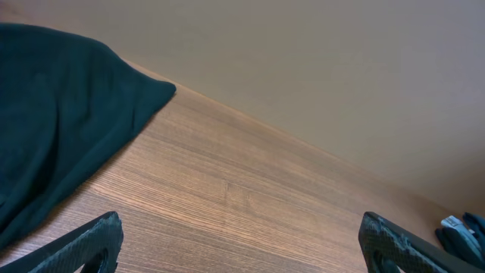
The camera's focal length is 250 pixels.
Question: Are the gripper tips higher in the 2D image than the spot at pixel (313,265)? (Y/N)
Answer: Y

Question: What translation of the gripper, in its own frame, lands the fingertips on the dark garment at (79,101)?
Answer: left by 22.7 cm; down by 3.3 cm; forward by 25.5 cm

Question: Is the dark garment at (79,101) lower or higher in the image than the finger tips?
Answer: higher

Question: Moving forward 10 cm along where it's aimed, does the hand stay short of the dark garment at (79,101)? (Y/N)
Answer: Y

